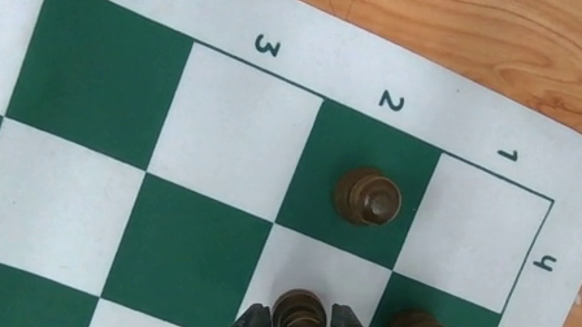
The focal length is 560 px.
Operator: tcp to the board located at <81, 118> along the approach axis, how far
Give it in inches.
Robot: 1.5 in
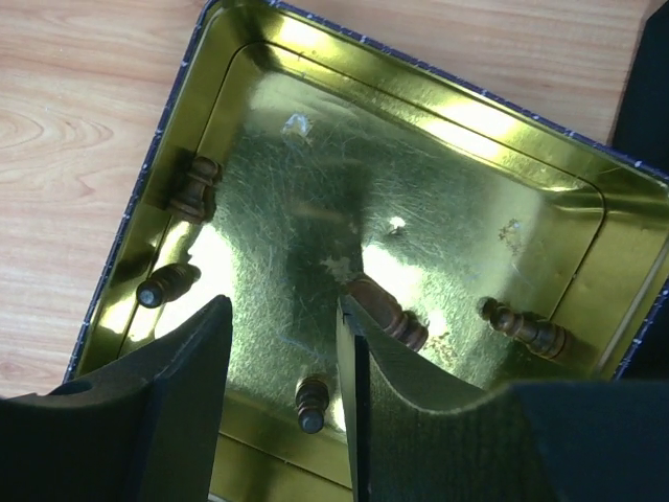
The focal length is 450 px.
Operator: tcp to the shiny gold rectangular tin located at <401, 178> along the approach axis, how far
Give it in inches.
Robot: 2.6 in
